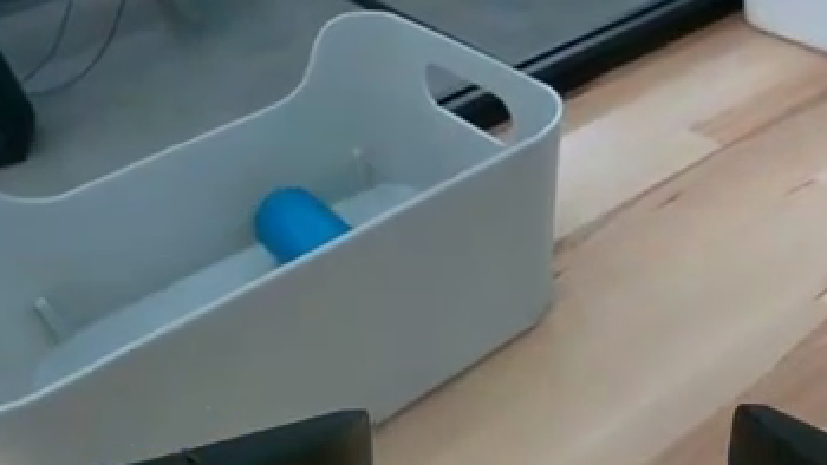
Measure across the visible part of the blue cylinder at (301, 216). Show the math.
Physical size ≈ 3.2 cm
Endpoints: (258, 238), (325, 204)
Apparent size = sqrt((325 - 258)^2 + (238 - 204)^2) = 75 px
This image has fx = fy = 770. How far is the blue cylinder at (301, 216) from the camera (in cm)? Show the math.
Distance from the camera = focal length * physical size / apparent size = 770 * 3.2 / 75 = 32.9 cm
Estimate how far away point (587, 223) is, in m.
0.328
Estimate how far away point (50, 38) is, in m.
2.759
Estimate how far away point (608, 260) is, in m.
0.308
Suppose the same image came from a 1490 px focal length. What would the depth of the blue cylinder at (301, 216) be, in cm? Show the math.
Distance from the camera = focal length * physical size / apparent size = 1490 * 3.2 / 75 = 63.6 cm
